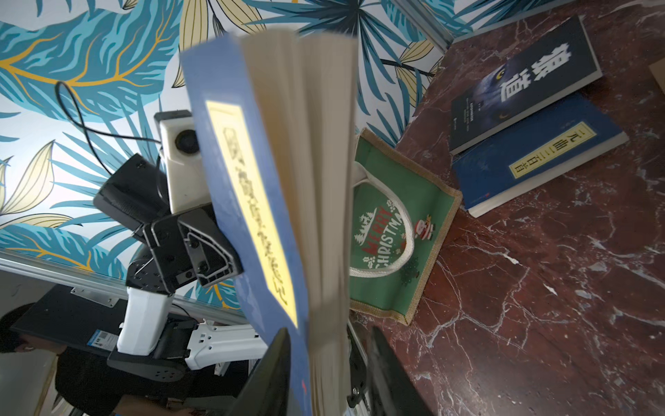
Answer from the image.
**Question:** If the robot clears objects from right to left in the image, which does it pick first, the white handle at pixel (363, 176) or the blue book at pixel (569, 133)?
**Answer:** the blue book

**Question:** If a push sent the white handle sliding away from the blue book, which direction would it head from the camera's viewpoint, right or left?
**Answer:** left

